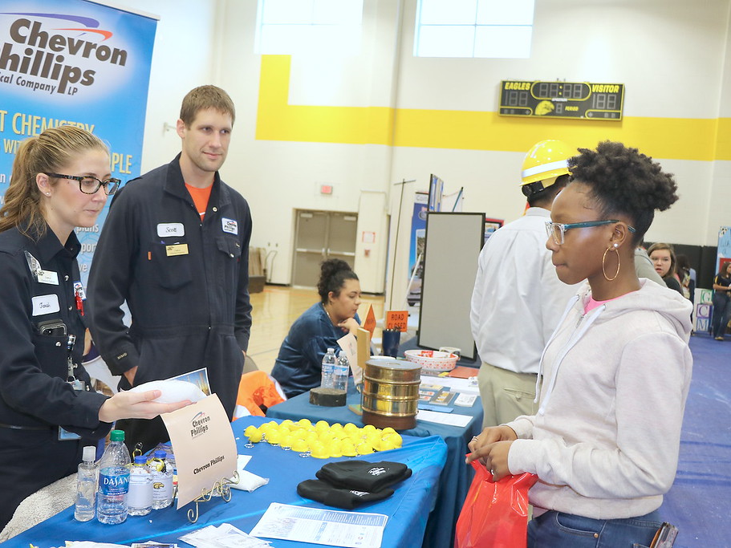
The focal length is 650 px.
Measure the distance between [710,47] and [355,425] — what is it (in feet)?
44.2

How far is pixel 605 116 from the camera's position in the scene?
13.1 metres

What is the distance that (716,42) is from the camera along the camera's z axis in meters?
12.8

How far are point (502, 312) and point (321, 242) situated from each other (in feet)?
40.9

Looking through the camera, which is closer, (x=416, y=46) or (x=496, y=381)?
(x=496, y=381)

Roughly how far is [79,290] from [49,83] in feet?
6.15

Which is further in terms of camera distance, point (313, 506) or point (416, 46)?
point (416, 46)

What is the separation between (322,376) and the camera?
311cm

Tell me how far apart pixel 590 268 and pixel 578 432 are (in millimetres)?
335

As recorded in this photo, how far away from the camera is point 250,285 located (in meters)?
13.2

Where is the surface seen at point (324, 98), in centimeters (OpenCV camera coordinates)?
(-90, -387, 1440)

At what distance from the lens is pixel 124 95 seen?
352 cm

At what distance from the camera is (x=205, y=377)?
1453mm

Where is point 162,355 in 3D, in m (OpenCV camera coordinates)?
(-0.68, 0.27, 2.18)

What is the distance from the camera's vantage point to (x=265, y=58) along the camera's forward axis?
47.8ft

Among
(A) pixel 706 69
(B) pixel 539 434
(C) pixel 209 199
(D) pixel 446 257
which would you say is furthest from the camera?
(A) pixel 706 69

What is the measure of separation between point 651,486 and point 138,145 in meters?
3.22

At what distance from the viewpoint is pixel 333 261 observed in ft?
12.9

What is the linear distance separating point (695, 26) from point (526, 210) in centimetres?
1256

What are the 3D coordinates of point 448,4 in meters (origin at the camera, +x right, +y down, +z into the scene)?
(1.76, -5.70, 13.85)

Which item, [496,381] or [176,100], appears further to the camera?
[176,100]

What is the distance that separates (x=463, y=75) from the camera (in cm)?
1379

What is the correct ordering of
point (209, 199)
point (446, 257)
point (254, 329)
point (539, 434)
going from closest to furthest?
point (539, 434) → point (209, 199) → point (446, 257) → point (254, 329)
